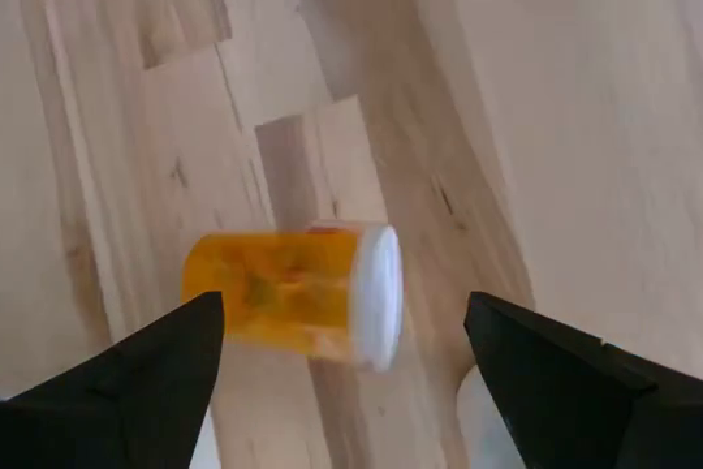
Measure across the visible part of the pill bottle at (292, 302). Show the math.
Actual size ≈ 4.0 cm
Edges: (292, 232), (292, 351)
Size in the image = 351 − 232 = 119 px
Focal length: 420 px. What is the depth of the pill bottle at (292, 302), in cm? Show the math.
Depth = focal length × actual size / size in the image = 420 × 4.0 / 119 = 14.1 cm
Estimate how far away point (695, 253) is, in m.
0.141
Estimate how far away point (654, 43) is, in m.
0.145
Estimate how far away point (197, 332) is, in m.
0.086
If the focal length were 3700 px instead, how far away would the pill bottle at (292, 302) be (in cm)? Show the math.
Depth = focal length × actual size / size in the image = 3700 × 4.0 / 119 = 124.4 cm
